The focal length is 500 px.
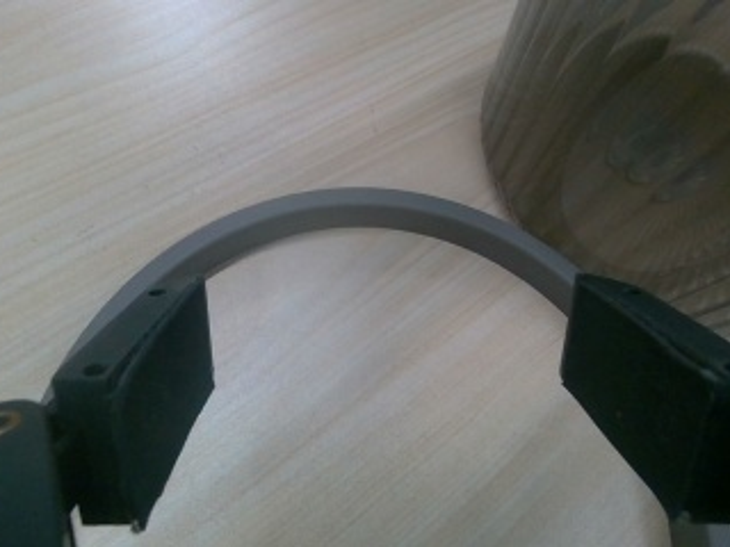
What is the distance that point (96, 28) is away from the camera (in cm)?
22.0

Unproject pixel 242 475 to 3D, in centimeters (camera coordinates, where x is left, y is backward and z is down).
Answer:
(3.9, -15.4, 6.4)

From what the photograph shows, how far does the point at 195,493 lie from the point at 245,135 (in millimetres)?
139

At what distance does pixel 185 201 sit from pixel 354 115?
8.3 centimetres

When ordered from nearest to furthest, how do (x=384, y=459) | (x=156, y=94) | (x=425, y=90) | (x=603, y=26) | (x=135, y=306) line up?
1. (x=135, y=306)
2. (x=603, y=26)
3. (x=384, y=459)
4. (x=156, y=94)
5. (x=425, y=90)

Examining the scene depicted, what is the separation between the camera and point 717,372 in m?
0.068

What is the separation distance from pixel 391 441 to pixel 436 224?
0.269 feet

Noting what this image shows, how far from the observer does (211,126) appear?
20.7 centimetres

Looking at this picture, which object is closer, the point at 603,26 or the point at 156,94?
the point at 603,26

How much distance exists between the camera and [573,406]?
0.589ft

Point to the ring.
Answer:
[359,210]

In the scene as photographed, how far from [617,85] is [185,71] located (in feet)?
0.565

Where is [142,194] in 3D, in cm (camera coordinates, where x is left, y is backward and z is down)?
(8.7, -18.9, -3.1)

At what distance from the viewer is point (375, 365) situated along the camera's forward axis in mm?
175

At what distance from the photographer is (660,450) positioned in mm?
76

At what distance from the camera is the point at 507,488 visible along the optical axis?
16.5cm

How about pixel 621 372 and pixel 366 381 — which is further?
pixel 366 381

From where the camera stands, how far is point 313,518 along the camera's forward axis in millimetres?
152
